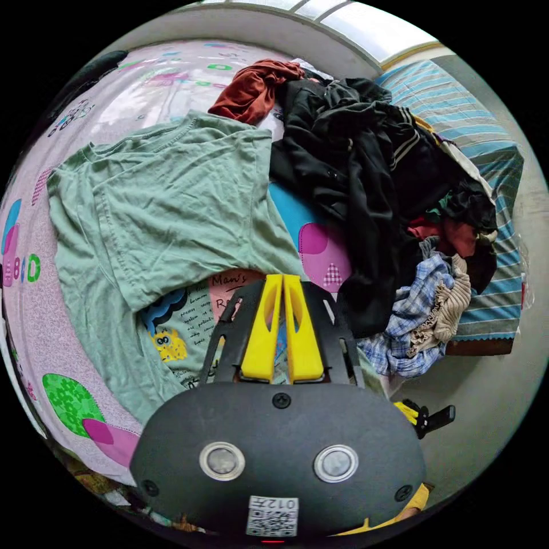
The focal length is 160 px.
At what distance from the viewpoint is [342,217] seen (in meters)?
0.275

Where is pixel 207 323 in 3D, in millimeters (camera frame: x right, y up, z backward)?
(-86, -55, -184)

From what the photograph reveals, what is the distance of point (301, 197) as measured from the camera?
275 mm

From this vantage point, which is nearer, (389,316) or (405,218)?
(389,316)

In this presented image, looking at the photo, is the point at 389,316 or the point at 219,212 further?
the point at 389,316

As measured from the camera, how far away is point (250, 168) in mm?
204

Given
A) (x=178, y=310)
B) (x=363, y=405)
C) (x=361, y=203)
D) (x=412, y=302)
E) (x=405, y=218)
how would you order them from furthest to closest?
(x=405, y=218)
(x=412, y=302)
(x=361, y=203)
(x=178, y=310)
(x=363, y=405)

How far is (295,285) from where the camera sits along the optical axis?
0.110 meters

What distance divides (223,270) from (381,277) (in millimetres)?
299

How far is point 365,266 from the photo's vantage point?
26.6 cm

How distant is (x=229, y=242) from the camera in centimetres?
19.0

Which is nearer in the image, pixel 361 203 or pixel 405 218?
pixel 361 203

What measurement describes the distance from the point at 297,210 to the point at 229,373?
0.271 meters

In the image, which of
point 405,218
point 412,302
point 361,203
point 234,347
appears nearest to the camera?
point 234,347

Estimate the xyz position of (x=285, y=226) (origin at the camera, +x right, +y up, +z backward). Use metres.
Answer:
(0.014, 0.083, -0.242)

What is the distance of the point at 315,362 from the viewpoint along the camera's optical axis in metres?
0.065

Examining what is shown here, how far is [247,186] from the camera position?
0.201 m

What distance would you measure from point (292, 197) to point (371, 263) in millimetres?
186

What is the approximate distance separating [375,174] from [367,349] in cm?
38.1

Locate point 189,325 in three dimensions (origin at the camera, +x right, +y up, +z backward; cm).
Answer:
(-10.5, -5.6, -17.3)

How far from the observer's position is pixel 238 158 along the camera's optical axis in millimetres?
203

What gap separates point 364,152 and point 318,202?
0.170 m

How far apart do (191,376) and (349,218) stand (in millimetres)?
354
